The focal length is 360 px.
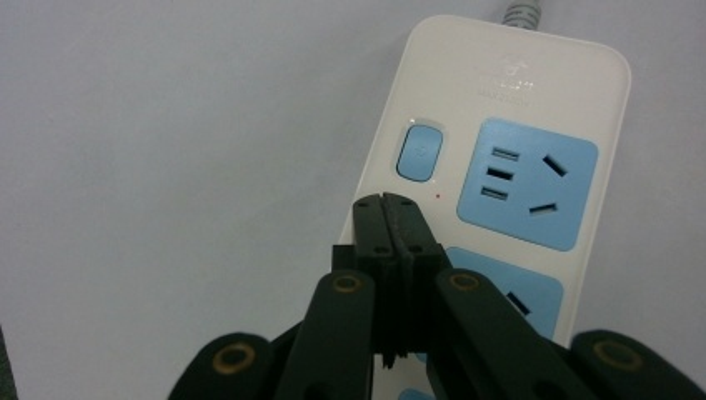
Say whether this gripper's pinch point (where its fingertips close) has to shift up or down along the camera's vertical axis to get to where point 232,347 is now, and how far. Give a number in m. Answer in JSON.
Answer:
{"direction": "down", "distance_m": 0.017}

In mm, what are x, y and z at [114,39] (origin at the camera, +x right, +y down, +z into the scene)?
(-121, -82, 182)

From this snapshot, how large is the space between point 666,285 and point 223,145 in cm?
17.9

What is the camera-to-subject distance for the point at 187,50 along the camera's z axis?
17.4cm

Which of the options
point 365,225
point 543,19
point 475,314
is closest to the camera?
point 475,314

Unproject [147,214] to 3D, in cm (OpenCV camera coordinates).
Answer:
(-9.2, 0.6, 16.0)

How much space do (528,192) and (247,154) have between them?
0.370ft

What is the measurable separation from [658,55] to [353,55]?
120 millimetres

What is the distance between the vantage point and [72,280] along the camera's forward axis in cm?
15.9

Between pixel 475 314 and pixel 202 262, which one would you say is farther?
pixel 202 262

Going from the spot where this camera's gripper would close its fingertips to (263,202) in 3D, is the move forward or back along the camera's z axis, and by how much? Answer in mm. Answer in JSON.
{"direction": "forward", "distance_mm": 40}

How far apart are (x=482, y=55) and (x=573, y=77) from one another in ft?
0.095

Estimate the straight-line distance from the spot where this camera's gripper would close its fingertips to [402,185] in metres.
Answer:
0.013

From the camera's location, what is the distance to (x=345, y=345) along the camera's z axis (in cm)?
5.6

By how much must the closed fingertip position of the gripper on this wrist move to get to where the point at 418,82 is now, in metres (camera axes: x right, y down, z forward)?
(0.012, -0.047, 0.007)

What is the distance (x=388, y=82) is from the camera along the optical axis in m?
0.155

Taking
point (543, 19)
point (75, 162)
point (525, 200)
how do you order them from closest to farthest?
1. point (525, 200)
2. point (543, 19)
3. point (75, 162)

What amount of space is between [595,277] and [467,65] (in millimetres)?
88

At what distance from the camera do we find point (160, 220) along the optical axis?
0.520 ft

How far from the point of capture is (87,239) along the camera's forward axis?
162 mm

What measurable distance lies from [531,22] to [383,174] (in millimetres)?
79

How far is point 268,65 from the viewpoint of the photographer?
0.542ft

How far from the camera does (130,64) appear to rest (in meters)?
0.177

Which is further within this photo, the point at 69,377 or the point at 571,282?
the point at 69,377

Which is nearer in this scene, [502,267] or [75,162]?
[502,267]

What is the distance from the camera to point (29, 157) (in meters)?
0.175

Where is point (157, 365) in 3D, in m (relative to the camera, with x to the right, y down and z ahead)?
(-0.080, 0.068, 0.146)
